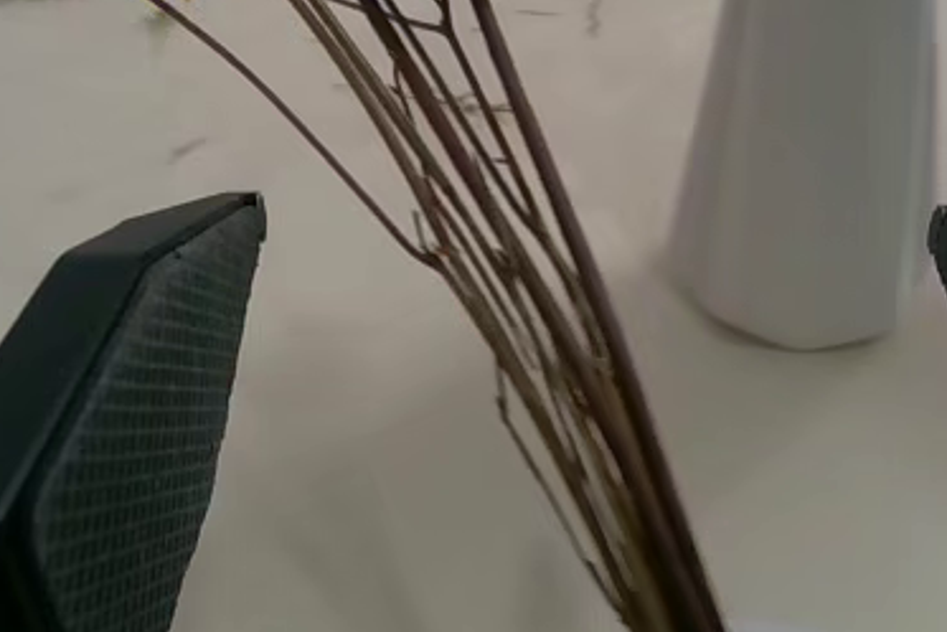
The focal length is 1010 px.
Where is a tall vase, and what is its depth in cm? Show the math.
Position in the image: (803, 201)
Opposite edges: (712, 55), (932, 103)
Span in the image = √((932 - 712)² + (103 - 55)²) = 225 px
Real span ≈ 6.0 cm
Distance from the camera = focal length × real span / span in the image = 1010 × 6.0 / 225 = 26.9 cm
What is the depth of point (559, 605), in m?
0.222
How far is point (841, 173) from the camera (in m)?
0.265
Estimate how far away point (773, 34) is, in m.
0.259
